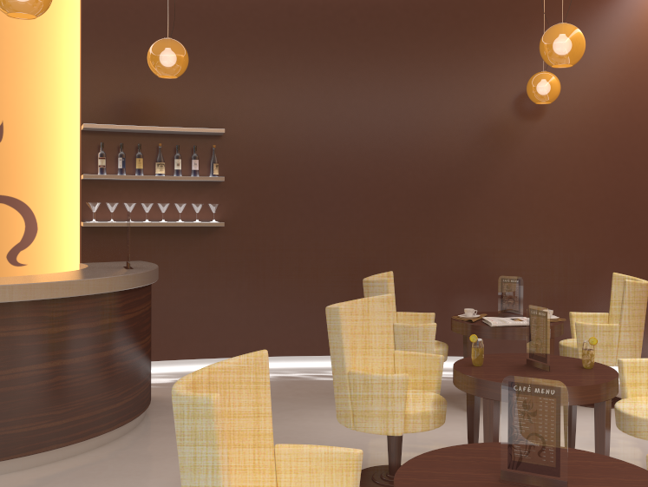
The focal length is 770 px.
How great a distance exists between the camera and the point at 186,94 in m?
7.29

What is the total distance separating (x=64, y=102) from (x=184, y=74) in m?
1.32

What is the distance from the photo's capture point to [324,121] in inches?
295

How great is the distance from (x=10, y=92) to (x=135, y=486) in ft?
15.1

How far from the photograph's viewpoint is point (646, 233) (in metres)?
7.22

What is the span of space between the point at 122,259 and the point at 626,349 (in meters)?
4.44

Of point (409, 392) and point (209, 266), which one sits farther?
point (209, 266)

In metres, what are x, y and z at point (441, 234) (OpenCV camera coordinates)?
(1.16, -0.09, 7.52)

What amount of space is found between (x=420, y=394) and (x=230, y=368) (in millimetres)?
2006

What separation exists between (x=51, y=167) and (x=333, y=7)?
10.4 ft

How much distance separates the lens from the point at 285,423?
558cm

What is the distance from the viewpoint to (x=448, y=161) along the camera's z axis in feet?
24.6

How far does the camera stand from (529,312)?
424 centimetres

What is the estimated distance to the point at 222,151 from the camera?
291 inches

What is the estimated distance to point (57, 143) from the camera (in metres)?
7.64

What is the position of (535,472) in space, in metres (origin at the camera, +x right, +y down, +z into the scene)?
(0.66, 0.71, 2.40)

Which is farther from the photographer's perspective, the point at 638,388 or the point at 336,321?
the point at 638,388

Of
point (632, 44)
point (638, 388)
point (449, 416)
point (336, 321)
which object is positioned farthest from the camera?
point (632, 44)

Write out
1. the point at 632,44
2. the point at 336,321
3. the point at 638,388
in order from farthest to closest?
1. the point at 632,44
2. the point at 638,388
3. the point at 336,321

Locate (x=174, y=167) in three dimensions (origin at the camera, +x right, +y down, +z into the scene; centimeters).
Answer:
(-138, -70, 715)

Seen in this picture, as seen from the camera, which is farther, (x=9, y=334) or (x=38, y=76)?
(x=38, y=76)

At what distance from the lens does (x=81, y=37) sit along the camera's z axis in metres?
7.03

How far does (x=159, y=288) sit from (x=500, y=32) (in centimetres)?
410
